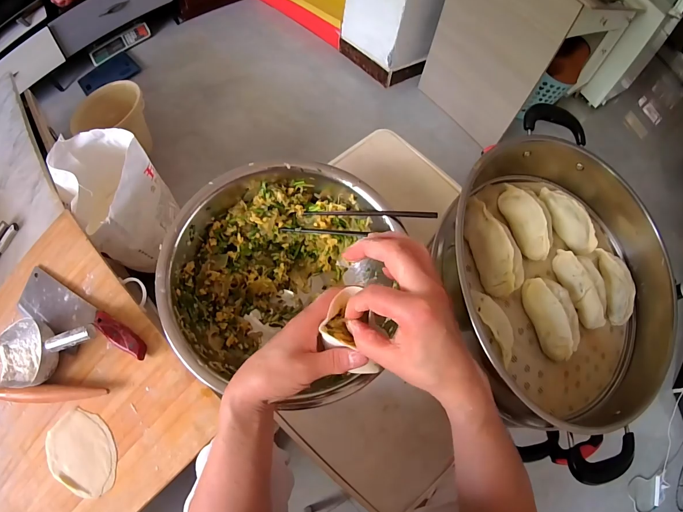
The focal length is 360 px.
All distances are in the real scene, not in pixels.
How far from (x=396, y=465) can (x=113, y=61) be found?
1.93 metres

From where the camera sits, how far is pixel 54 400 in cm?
36.4

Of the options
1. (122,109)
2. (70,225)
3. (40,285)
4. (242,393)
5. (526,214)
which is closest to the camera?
(242,393)

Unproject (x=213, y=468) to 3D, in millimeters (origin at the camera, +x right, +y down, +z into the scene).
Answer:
(-119, 200, 276)

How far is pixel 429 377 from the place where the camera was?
0.26 m

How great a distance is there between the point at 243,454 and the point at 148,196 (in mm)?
583

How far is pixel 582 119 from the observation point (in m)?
1.54

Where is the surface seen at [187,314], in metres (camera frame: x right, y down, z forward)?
(-0.202, 0.074, 0.432)

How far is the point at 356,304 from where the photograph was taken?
29.6cm

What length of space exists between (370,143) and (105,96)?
89.0 cm

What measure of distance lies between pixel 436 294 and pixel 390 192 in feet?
1.14

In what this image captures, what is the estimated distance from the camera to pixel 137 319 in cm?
45.6

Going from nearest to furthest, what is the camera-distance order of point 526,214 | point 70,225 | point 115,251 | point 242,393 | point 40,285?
point 242,393 < point 526,214 < point 40,285 < point 70,225 < point 115,251

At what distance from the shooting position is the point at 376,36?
116.1 cm

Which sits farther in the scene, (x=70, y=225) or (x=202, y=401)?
(x=70, y=225)

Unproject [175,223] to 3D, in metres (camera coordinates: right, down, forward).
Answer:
(-0.218, -0.047, 0.434)

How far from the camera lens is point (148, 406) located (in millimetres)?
412

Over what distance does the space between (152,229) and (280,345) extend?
54.9cm

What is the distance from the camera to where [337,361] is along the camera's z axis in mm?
303

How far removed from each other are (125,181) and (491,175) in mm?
613

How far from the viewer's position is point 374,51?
1218 millimetres

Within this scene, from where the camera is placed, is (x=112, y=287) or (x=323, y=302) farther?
(x=112, y=287)

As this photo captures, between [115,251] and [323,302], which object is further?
[115,251]
